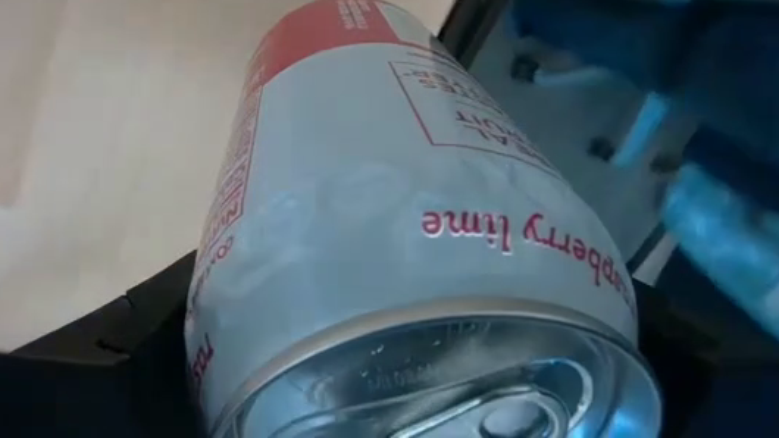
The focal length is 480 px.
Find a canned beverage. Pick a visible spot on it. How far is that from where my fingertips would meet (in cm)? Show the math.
Where the fingertips would meet: at (385, 260), depth ≈ 11.0 cm
Canned beverage: at (412, 299), depth ≈ 5.4 cm
Ahead = object depth - fingertip depth = 5.4 - 11.0 = -5.6 cm
Right of the fingertips ≈ -0.2 cm
Down from the fingertips ≈ -0.5 cm
Total distance = √(ahead² + right² + down²) = √((-5.6)² + (-0.2)² + (-0.5)²) = 5.6 cm
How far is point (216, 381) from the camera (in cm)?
6.0
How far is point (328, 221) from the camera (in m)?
0.06
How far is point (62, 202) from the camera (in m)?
0.20
